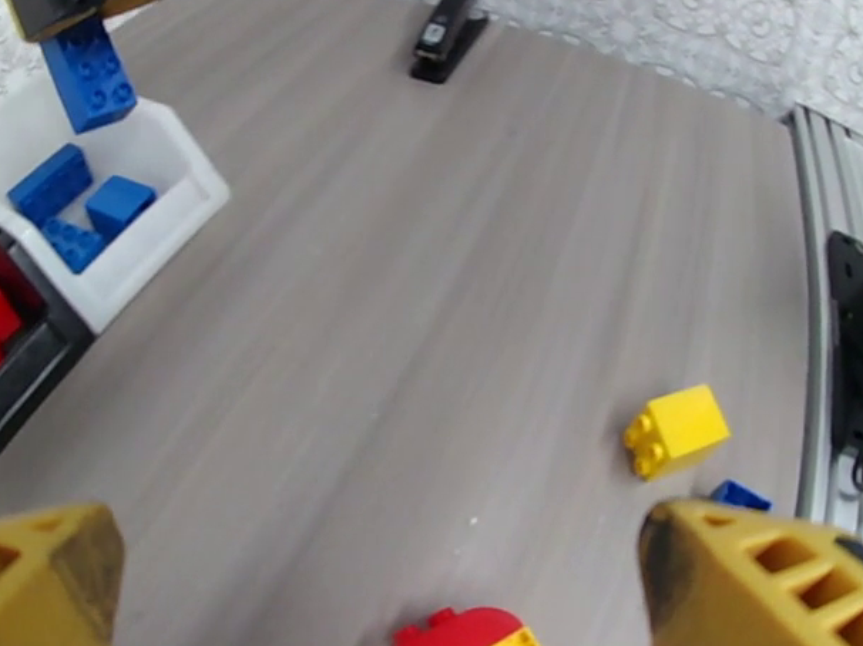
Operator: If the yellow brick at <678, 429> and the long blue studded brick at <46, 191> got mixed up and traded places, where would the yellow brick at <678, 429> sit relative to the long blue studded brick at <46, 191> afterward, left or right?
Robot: left
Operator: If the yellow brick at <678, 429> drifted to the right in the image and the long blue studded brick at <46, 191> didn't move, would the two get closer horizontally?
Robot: no
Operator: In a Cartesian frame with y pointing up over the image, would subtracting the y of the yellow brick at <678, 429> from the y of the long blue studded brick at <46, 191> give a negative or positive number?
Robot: positive
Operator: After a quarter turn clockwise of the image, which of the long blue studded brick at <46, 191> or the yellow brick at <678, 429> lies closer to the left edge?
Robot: the yellow brick
